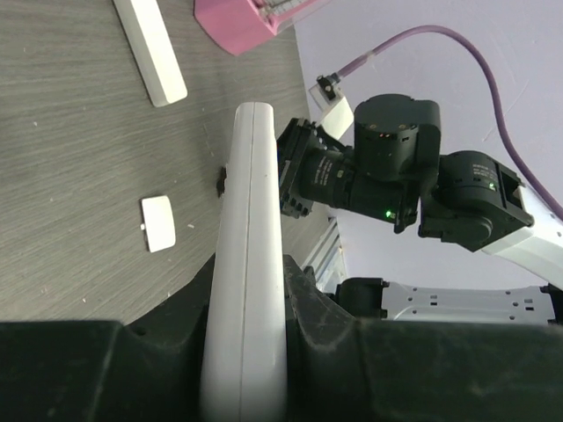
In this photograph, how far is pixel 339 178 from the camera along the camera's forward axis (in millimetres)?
380

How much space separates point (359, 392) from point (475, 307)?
530 mm

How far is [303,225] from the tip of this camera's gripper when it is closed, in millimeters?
558

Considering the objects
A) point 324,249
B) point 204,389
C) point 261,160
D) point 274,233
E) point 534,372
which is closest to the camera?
point 534,372

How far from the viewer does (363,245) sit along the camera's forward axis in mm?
881

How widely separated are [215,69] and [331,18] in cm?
36.3

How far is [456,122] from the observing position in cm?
71.6

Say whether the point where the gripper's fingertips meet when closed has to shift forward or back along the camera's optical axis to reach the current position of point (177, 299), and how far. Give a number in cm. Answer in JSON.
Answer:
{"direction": "back", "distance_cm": 5.6}

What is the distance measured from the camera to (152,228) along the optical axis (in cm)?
34.4

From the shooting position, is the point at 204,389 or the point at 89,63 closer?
the point at 204,389

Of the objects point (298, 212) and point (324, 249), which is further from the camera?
point (324, 249)

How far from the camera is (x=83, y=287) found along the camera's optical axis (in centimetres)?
27.6

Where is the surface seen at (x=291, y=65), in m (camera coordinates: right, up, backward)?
(0.018, 0.270, -0.705)

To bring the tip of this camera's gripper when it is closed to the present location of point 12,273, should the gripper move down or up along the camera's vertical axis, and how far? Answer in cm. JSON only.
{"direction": "down", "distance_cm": 2.2}

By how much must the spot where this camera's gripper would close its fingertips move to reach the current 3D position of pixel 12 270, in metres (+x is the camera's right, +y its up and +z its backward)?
(-0.159, -0.019, -0.081)

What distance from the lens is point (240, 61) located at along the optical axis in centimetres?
52.7

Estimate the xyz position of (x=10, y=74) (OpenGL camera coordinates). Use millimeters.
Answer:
(-179, 90, -237)

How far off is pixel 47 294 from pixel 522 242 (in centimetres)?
39.7

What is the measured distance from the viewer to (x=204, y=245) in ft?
1.377

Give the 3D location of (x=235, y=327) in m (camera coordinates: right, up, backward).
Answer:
(-0.009, -0.023, -0.074)

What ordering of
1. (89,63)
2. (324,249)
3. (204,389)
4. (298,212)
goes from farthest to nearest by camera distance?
1. (324,249)
2. (298,212)
3. (89,63)
4. (204,389)

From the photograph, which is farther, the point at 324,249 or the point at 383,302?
the point at 324,249

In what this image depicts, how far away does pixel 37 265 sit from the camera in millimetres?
245

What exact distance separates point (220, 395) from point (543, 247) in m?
0.389

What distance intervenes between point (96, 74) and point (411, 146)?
0.870 feet

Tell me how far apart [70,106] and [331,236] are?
63.8cm

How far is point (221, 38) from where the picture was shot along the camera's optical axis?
46.4 cm
